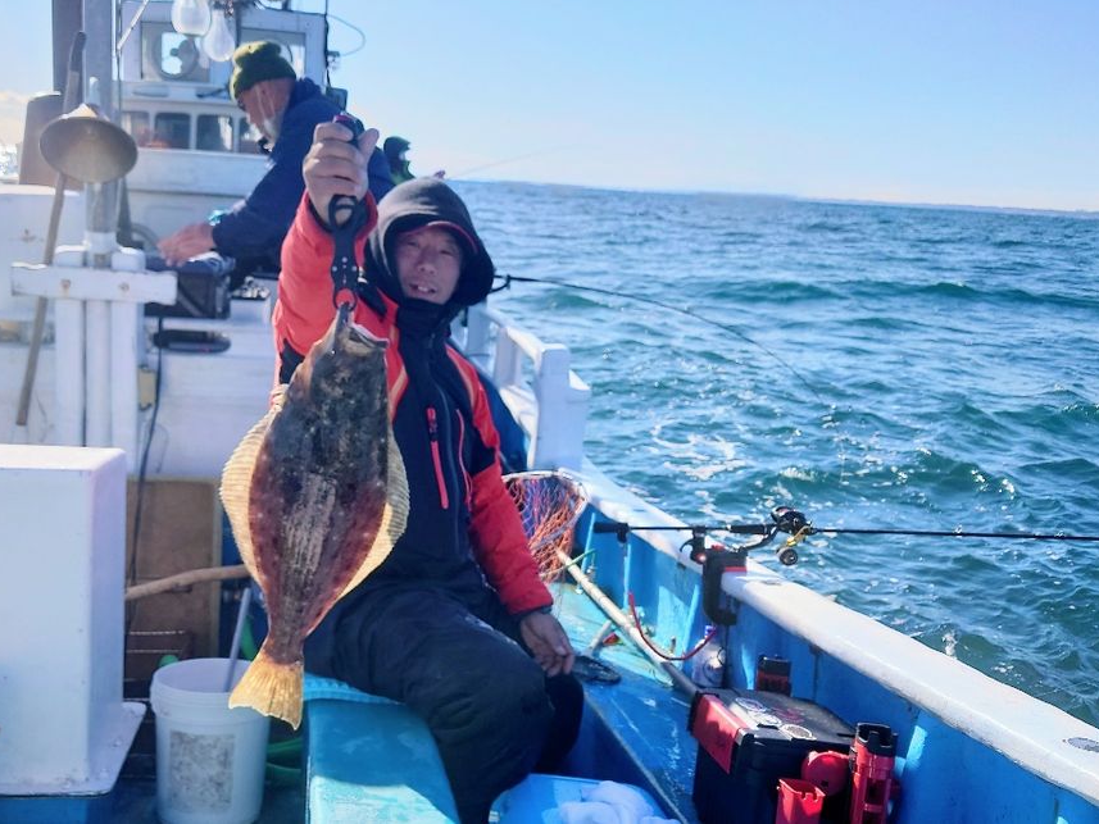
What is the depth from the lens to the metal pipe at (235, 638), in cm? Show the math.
Opposite edges: (249, 585), (227, 691)
True size parallel to the image plane ≈ 36.8 cm
Size in pixels = √((249 − 227)² + (691 − 585)²) = 108 px
Focal length ≈ 970 px
Distance from the camera = focal length × true size / size in pixels = 970 × 36.8 / 108 = 330.5 cm
